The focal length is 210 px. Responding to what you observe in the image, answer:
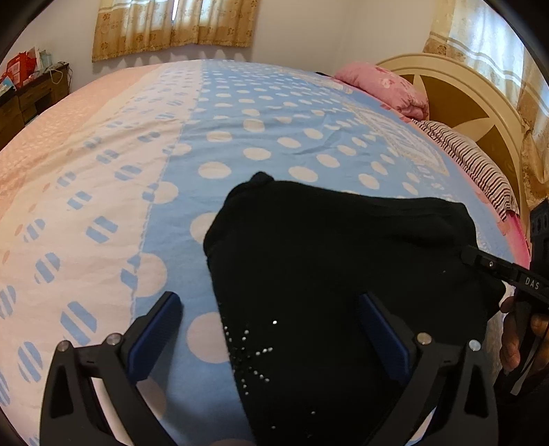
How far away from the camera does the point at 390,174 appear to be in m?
0.274

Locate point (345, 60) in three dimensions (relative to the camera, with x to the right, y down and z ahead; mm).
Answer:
(724, -1637, 1583)

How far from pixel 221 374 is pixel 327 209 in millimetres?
109

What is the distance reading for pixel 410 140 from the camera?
0.486 m

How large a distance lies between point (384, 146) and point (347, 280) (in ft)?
1.115

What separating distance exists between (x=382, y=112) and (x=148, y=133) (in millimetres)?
760

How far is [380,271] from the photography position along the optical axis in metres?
0.125

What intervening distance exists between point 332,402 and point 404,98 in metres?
1.230

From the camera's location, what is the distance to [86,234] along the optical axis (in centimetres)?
11.2

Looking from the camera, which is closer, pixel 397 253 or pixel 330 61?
pixel 397 253

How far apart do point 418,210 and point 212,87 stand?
0.474 metres

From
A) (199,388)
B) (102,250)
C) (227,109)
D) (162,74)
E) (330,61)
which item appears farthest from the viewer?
(330,61)

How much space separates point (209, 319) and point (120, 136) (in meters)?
0.253

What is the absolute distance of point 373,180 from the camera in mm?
244

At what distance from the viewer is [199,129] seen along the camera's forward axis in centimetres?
24.0

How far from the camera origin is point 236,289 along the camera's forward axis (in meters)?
0.103

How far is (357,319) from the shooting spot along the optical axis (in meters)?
0.105

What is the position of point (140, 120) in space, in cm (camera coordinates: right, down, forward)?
(-19.4, -15.4, 24.0)

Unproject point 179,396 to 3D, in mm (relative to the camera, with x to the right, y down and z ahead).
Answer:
(-45, 84, 69)

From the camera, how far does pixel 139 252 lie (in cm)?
11.7

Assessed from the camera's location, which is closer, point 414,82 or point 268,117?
point 268,117

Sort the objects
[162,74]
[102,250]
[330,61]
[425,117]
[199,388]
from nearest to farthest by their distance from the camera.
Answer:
1. [199,388]
2. [102,250]
3. [162,74]
4. [425,117]
5. [330,61]
